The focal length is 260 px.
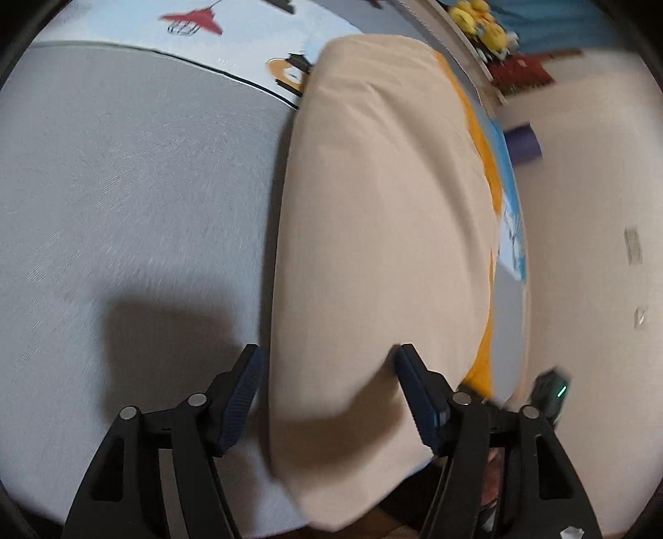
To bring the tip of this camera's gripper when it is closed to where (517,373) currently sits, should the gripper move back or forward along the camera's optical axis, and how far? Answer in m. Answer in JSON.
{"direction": "forward", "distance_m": 0.568}

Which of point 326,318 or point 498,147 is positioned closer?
point 326,318

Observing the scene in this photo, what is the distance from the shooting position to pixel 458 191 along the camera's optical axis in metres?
0.170

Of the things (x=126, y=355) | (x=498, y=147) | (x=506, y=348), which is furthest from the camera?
(x=498, y=147)

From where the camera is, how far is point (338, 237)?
12.7 centimetres

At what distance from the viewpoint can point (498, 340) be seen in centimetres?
48.9

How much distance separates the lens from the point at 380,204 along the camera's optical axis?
0.138 metres

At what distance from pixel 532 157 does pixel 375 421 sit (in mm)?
1561

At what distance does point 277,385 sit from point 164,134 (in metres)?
0.158

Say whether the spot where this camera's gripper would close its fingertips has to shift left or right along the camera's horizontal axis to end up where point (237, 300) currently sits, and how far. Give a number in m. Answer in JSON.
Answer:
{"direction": "left", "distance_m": 0.049}

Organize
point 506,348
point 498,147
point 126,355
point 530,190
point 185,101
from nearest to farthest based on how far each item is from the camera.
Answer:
point 126,355 < point 185,101 < point 506,348 < point 498,147 < point 530,190

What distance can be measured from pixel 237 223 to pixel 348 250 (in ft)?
0.214

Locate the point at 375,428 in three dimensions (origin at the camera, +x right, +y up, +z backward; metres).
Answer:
(0.025, -0.081, -0.122)

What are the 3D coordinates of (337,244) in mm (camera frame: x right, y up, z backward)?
(4, 18, -126)

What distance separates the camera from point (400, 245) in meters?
0.141

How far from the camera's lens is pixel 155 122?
0.104 metres

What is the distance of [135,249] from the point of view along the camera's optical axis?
0.099 metres

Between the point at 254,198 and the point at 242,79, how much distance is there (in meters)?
0.102

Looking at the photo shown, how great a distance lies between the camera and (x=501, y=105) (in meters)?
0.936

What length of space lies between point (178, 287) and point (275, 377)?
0.067 meters

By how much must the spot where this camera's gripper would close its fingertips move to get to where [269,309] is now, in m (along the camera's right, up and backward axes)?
(-0.034, 0.019, -0.012)

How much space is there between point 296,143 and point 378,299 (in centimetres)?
10.5

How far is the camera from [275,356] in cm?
12.2

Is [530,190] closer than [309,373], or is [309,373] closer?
[309,373]

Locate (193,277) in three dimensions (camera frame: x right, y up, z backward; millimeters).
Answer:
(-70, 2, -117)

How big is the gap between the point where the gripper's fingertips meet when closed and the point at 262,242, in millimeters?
71

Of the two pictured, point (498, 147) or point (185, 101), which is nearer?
point (185, 101)
